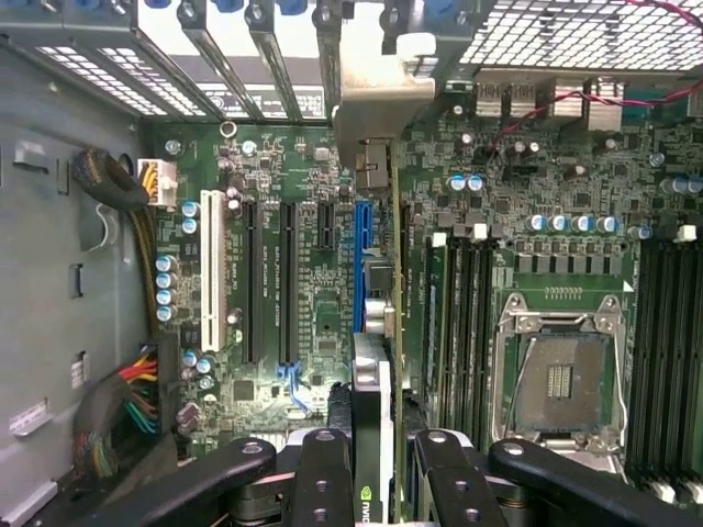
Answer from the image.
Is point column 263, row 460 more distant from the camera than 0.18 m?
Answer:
no
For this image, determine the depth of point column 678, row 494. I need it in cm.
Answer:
Maybe 24.5 cm.
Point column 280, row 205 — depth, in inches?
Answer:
Close to 9.1 in.
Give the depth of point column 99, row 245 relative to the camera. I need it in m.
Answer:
About 0.192 m.
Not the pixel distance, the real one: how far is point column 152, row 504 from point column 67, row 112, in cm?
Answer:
I get 16.3 cm.
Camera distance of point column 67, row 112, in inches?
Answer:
Roughly 6.8 in.
